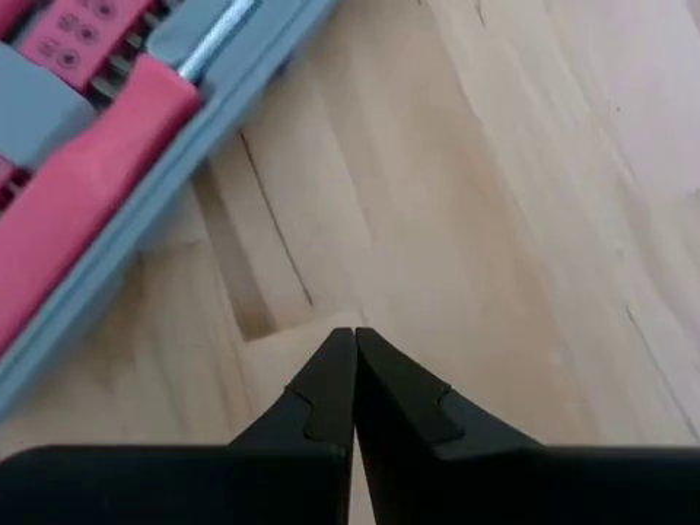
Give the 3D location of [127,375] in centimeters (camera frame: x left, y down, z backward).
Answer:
(5.8, 3.0, -11.8)

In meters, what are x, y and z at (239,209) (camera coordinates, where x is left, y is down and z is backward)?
(0.031, -0.015, -0.131)

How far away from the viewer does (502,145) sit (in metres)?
0.15

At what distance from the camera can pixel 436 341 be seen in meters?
0.14

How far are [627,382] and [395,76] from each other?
4.51 inches

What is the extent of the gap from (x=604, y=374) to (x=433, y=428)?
10.4 cm

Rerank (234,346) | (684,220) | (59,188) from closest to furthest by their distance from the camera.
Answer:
1. (59,188)
2. (234,346)
3. (684,220)

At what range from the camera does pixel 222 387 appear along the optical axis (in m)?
0.12

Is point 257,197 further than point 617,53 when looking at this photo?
No

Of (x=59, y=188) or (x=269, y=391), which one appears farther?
(x=269, y=391)

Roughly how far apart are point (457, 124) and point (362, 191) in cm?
3.7

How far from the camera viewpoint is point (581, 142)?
0.16 meters

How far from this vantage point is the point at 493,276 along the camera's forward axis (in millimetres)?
143

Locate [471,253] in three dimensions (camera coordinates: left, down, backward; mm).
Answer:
(-35, -3, -142)

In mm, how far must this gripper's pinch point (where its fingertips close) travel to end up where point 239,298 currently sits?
36

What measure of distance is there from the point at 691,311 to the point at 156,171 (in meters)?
0.16

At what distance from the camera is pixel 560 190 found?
151 mm

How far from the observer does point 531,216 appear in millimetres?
148

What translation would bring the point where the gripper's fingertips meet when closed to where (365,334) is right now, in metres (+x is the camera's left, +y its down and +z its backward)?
(-0.003, -0.004, 0.008)

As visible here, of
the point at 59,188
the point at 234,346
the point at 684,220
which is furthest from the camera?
the point at 684,220

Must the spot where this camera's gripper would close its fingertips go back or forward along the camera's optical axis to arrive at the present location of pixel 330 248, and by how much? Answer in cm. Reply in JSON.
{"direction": "forward", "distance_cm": 2.5}

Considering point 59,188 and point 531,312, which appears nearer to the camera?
point 59,188

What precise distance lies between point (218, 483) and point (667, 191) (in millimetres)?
171

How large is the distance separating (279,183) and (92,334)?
65mm

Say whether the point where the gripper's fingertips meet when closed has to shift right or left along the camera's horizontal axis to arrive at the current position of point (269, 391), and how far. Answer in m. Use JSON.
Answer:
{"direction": "left", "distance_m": 0.022}

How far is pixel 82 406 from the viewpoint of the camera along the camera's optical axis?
115 millimetres

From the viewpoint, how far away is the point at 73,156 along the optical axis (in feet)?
0.35
